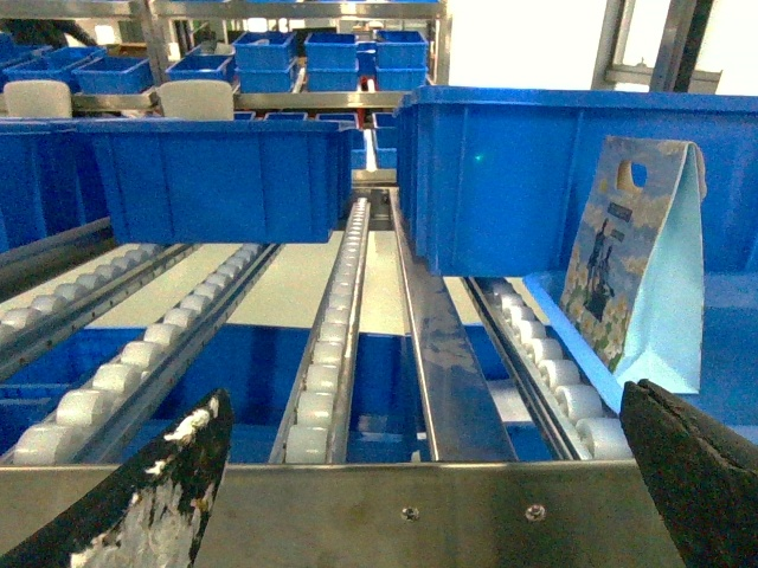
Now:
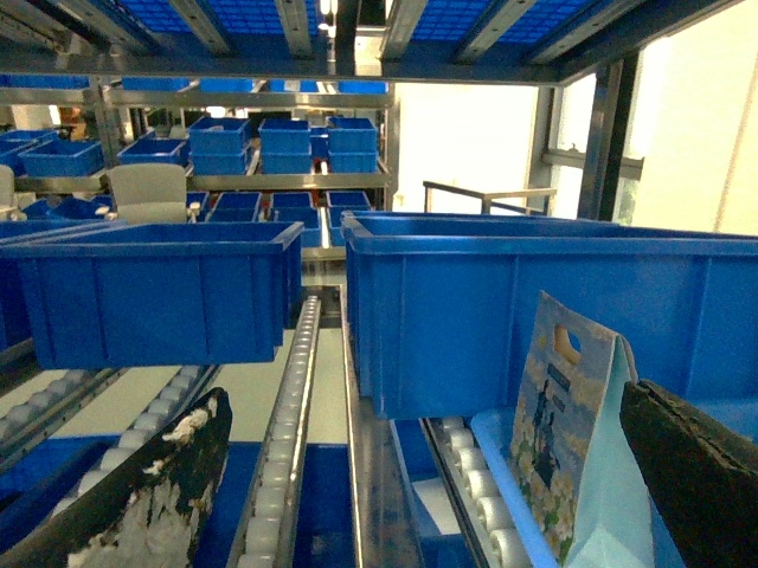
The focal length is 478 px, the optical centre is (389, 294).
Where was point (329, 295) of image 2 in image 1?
[379, 197]
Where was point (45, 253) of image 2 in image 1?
[116, 128]
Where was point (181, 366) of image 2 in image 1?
[241, 245]
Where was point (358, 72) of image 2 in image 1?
out of view
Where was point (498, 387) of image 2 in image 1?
[551, 249]
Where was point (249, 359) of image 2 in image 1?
[305, 238]
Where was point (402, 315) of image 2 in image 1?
[461, 170]
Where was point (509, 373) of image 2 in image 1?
[564, 235]
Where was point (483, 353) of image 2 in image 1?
[540, 213]
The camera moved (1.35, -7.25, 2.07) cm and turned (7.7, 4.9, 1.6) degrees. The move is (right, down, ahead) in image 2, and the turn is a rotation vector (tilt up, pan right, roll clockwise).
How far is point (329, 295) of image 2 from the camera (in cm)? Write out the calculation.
Match in image 1: (379, 197)
Lens distortion: small
Corrected for the turn = (379, 197) rotated by (-7.7, -4.9, -1.6) degrees = (337, 263)
Disparity in y = 263 − 295 = -32 px
Pixels from centre = 263 − 294 = -31 px
Depth = (focal length × move down − pixels from centre × move ahead) ÷ disparity = (478 × (-7.25) − (-31) × 2.07) ÷ (-32) = (-3465.5 − (-64.17)) ÷ (-32) = -3401.33 ÷ (-32) = 106.3 cm
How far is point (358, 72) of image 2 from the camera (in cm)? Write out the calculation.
Match in image 1: out of view, so can't triangulate
Depth by eye ≈ 90.4 cm
